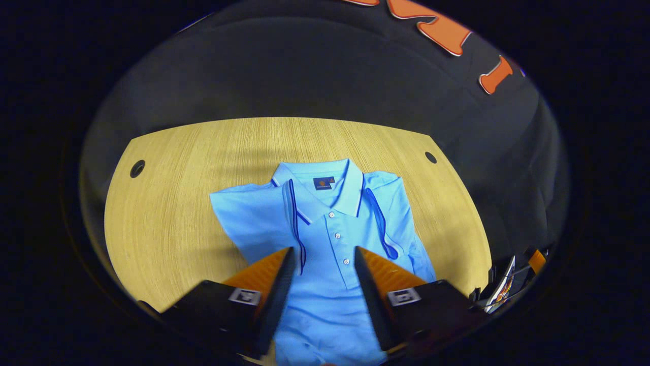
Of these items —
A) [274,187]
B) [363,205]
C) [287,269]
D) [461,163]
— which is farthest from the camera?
[461,163]

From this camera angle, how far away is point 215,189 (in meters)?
0.230

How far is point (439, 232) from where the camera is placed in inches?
11.78

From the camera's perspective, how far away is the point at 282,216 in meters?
0.231

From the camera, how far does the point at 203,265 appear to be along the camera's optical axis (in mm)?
162

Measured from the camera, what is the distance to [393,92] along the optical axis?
0.991 feet

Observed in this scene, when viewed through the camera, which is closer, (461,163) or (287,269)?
(287,269)

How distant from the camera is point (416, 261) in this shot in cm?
23.9

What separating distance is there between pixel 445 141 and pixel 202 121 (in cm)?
82.4

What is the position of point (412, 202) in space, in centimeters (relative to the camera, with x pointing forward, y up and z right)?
(32.3, -3.9, 19.4)

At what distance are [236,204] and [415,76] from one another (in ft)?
1.501

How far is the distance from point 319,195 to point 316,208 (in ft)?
0.090

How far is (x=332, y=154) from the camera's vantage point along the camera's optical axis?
0.336 m

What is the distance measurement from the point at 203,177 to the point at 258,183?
110 millimetres

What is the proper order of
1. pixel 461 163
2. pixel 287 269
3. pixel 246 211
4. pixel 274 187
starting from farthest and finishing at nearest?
1. pixel 461 163
2. pixel 274 187
3. pixel 246 211
4. pixel 287 269

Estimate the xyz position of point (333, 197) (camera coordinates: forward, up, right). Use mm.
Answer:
(273, -21, 14)

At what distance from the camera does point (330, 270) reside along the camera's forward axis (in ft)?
0.684

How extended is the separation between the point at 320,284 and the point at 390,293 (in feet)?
0.541

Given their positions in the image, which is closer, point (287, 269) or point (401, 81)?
point (287, 269)

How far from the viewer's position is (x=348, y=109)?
0.361m

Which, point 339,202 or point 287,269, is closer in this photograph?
point 287,269

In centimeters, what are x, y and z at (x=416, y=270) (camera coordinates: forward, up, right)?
(23.0, -17.7, 17.1)

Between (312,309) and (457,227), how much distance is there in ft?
1.374
